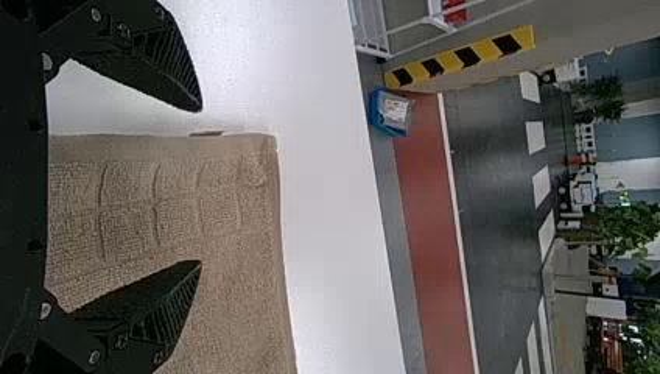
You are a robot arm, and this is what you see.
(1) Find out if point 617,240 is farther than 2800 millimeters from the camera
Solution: Yes
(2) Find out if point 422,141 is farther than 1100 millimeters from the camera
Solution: Yes
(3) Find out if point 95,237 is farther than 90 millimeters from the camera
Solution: Yes
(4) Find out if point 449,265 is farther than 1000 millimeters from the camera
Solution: Yes
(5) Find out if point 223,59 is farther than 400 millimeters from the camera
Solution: No
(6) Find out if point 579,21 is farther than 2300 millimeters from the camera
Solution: No
